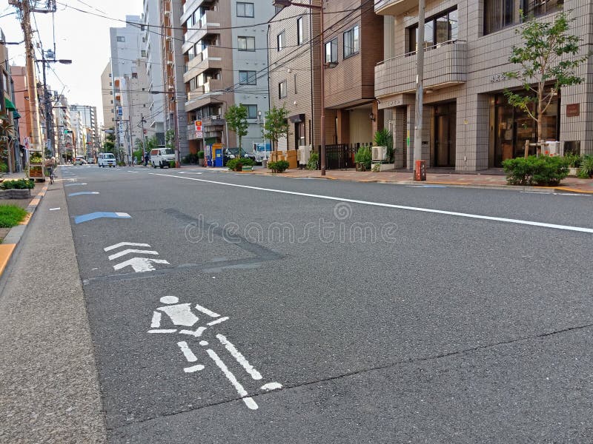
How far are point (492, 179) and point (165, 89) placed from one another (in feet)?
226

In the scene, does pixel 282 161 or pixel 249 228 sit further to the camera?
pixel 282 161

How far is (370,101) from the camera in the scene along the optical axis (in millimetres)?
30328

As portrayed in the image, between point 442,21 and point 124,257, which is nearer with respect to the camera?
point 124,257

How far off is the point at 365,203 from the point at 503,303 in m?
7.91

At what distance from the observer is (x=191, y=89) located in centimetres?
6531

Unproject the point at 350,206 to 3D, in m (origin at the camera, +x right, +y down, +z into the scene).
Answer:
(1.18, -0.33, 11.39)

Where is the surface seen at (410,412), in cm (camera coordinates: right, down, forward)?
(57, 95, 261)

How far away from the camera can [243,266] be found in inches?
235

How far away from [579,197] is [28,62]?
25.3 meters

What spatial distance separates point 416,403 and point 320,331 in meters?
1.18

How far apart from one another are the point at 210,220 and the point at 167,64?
70.2 m

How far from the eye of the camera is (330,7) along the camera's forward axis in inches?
1283

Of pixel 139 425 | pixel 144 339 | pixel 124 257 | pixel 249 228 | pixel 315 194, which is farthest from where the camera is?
pixel 315 194

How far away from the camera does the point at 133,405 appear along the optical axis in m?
2.78

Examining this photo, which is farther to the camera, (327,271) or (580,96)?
(580,96)

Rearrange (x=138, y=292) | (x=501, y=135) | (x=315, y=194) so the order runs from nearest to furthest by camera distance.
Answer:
(x=138, y=292) → (x=315, y=194) → (x=501, y=135)

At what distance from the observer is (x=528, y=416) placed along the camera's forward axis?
2.53m

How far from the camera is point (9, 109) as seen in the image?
4050 centimetres

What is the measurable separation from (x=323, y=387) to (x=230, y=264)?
3318 mm

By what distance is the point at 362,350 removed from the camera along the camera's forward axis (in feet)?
11.1

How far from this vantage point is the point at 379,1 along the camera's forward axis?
26328 mm

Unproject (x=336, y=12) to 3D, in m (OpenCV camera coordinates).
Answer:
(2.39, -12.44, 31.02)
